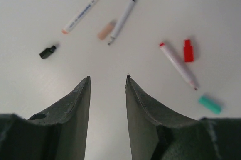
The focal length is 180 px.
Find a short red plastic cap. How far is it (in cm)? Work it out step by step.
Pixel: (188, 50)
Edge pixels: (187, 39), (189, 62)
Span in pixels = √((189 − 187)² + (62 − 39)²) = 23 px
True span ≈ 3.4 cm
Depth = focal length × true span / span in pixels = 180 × 3.4 / 23 = 26.6 cm
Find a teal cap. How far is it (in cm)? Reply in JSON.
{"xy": [210, 104], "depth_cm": 25.5}
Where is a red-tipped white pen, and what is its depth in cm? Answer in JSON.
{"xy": [177, 64], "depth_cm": 26.8}
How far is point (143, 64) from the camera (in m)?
0.289
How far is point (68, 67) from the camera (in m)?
0.333
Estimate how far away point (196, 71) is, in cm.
26.5
